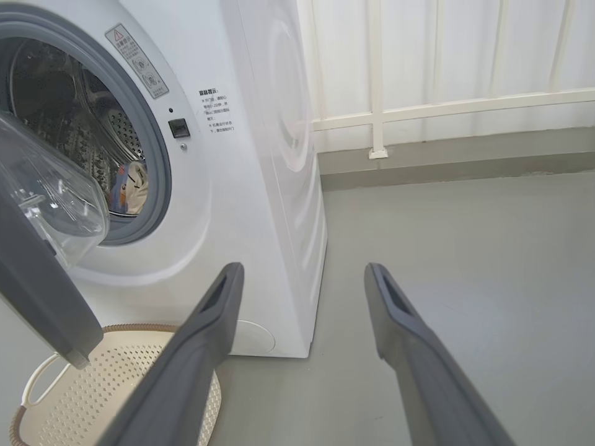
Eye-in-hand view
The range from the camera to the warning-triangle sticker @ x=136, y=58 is 32 cm.
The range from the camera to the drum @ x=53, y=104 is 57 cm.
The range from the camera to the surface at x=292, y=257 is 47 cm.
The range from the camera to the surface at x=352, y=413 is 47 cm.
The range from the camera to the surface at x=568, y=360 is 47 cm.
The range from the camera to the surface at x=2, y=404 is 60 cm.
